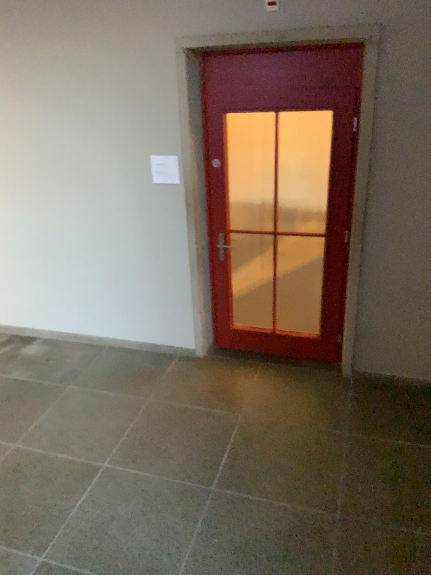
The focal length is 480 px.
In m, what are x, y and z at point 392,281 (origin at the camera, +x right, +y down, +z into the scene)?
(1.26, 0.00, 3.39)

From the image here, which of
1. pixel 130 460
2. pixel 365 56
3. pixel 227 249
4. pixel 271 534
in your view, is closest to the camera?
pixel 271 534

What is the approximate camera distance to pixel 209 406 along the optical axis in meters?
3.55

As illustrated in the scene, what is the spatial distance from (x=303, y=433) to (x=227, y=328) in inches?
47.8

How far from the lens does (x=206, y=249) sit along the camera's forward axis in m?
3.90

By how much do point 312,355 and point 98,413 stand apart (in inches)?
69.6

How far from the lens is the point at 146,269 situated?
400 centimetres

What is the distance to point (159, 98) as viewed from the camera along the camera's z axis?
133 inches

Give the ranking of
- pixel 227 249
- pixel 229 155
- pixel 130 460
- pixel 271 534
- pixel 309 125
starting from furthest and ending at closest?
pixel 227 249
pixel 229 155
pixel 309 125
pixel 130 460
pixel 271 534

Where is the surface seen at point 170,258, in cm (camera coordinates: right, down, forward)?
(-35, -18, 388)

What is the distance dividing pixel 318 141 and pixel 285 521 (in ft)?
7.90

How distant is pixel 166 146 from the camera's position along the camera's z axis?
11.5 feet

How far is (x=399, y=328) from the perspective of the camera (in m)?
3.52

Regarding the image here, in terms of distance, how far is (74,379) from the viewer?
3.92m

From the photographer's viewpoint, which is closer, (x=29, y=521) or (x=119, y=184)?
(x=29, y=521)

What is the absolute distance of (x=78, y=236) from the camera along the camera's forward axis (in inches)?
160

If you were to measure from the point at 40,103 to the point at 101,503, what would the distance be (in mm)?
2867

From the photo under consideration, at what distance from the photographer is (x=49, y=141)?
3785 millimetres

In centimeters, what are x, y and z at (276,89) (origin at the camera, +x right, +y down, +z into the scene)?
(42, -130, 328)

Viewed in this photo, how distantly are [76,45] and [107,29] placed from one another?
0.27m

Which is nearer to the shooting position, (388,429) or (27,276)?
(388,429)

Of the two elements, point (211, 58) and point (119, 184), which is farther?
point (119, 184)

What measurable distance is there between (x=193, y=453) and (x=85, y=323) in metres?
1.84
